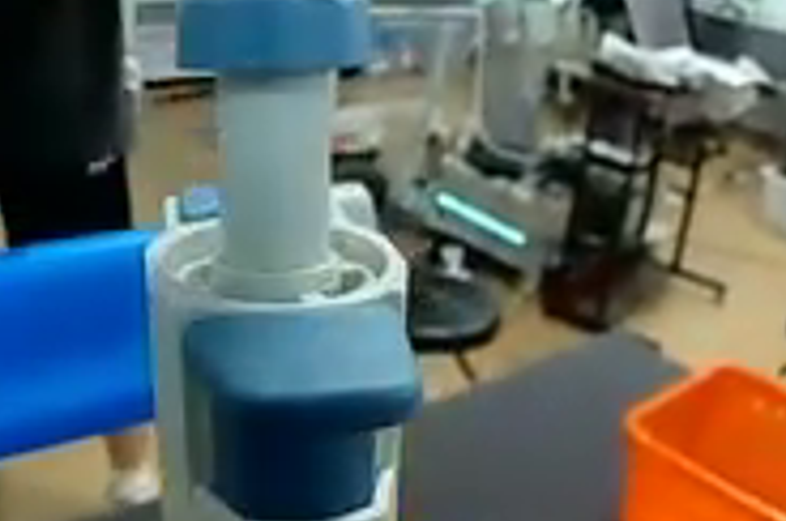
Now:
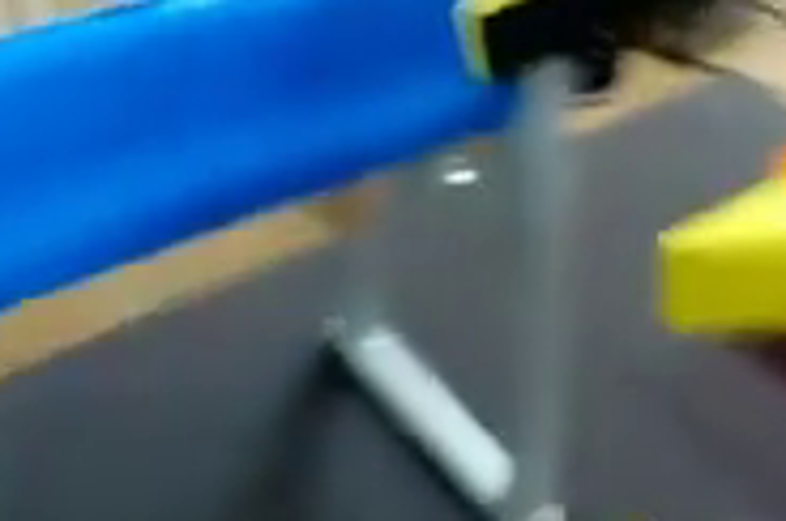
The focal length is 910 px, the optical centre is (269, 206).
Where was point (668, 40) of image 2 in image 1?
[586, 307]
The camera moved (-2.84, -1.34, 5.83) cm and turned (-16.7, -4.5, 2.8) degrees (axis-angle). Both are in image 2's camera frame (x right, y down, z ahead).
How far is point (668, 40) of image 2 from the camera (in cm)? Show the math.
Same point in image 1: (586, 307)
Lens distortion: too large to triangulate
Depth ≈ 244.9 cm
